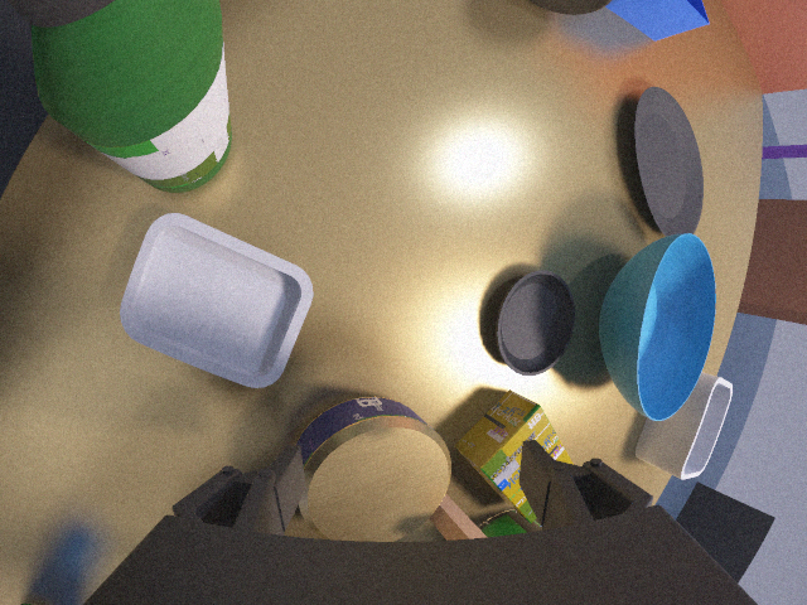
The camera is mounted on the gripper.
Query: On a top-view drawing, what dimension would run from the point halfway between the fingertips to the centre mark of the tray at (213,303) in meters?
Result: 0.10
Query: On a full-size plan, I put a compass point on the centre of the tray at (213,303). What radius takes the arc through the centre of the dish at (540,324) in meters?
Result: 0.19
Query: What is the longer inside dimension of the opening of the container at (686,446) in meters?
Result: 0.10
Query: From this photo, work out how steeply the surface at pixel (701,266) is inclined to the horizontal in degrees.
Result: 80
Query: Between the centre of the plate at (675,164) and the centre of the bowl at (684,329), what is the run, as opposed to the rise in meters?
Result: 0.16
